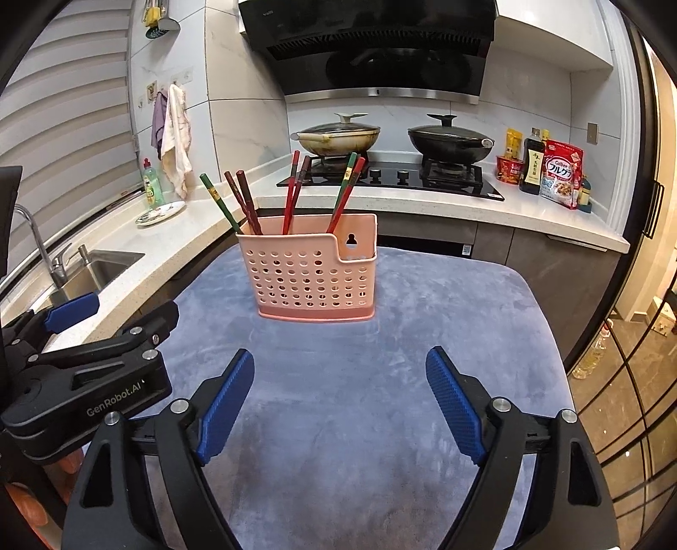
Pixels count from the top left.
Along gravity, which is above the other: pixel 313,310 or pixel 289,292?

Pixel 289,292.

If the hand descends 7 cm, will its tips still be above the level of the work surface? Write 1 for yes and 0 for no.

1.

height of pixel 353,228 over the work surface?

12.4 cm.

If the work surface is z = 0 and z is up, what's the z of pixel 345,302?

3.4 cm.

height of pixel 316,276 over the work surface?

8.3 cm.

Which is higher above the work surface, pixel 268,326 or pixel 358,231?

Pixel 358,231.

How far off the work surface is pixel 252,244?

13.1 cm.

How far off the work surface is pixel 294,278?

7.7 cm.

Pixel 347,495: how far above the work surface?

0.0 cm.

